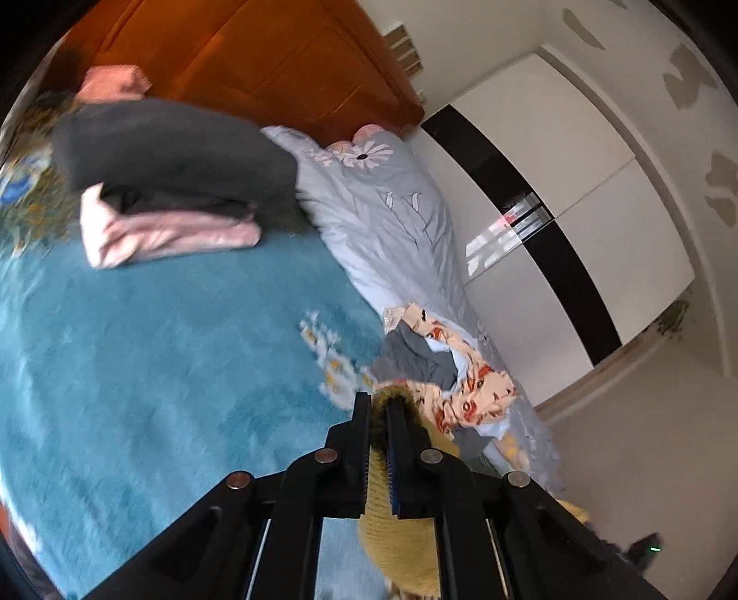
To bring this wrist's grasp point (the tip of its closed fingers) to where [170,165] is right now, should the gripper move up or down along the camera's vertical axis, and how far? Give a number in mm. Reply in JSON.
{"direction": "up", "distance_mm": 206}

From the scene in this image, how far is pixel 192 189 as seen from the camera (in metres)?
0.267

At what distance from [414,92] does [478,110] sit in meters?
0.626

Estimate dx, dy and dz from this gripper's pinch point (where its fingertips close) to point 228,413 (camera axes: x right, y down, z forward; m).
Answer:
(-0.158, 0.063, 0.140)

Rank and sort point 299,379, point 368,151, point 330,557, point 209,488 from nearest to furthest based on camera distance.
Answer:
point 209,488, point 330,557, point 299,379, point 368,151

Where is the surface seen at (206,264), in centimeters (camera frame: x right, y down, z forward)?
(-24.6, -8.8, 36.3)

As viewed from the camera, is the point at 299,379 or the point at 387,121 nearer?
the point at 299,379

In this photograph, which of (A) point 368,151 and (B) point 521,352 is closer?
(A) point 368,151

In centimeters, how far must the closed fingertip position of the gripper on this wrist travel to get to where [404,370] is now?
45.3

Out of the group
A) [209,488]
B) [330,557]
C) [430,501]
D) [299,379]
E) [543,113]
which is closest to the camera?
[430,501]

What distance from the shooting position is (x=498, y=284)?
168.5 cm

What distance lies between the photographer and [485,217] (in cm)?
161.1

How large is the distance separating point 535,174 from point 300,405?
1.884 meters

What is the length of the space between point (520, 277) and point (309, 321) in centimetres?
157.2

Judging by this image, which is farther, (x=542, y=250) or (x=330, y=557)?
(x=542, y=250)

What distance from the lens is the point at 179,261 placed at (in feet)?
1.051

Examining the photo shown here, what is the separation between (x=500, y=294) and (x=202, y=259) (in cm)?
171.3

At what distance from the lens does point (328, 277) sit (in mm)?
626

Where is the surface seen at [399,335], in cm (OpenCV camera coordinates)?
(6.0, 2.6, 64.5)

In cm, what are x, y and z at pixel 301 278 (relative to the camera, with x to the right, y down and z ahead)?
(-14.0, -8.9, 54.5)

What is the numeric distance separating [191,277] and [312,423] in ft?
0.851

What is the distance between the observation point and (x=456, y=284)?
48.42 inches

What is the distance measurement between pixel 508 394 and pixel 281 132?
1007 mm

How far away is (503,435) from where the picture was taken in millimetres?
692

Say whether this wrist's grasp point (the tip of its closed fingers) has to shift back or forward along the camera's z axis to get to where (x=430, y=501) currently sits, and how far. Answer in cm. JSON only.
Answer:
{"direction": "back", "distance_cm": 6.7}

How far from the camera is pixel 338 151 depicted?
3.393 feet

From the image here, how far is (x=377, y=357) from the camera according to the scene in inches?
22.74
